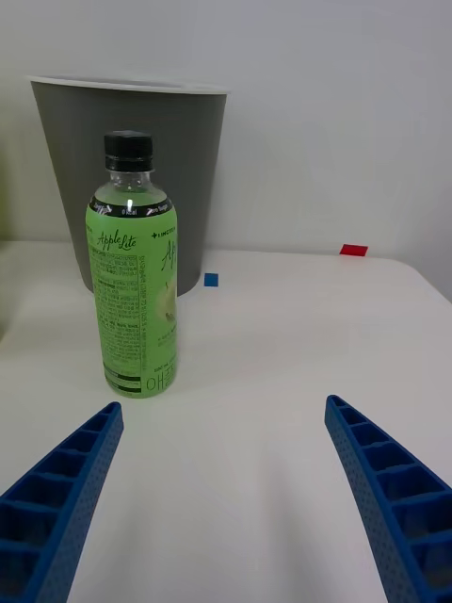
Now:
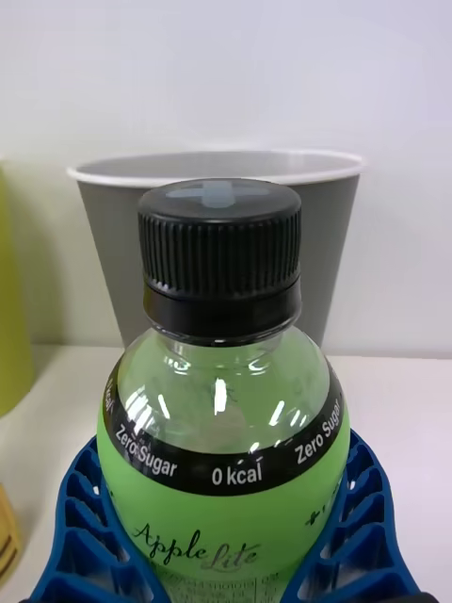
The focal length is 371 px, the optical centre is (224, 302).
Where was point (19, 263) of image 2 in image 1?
out of view
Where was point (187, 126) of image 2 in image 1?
[111, 57]
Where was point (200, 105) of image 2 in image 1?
[120, 41]
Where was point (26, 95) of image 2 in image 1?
out of view
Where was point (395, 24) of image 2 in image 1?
out of view
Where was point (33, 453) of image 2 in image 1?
out of view
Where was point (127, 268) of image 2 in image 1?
[68, 146]
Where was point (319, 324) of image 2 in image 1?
[200, 202]
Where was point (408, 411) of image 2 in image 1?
[267, 278]
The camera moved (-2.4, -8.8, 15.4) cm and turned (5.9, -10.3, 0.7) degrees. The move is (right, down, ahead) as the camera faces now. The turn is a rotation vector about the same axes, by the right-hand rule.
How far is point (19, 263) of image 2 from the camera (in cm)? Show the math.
Match in image 1: out of view, so can't triangulate
Estimated depth ≈ 43.4 cm
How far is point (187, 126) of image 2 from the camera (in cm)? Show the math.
Match in image 1: (111, 57)
Lens distortion: small
Without the rotation = (111, 57) rotated by (-5.9, 10.3, -0.7) degrees = (183, 117)
Shift in y = 117 − 126 = -9 px, too small to triangulate
Estimated depth ≈ 34.9 cm
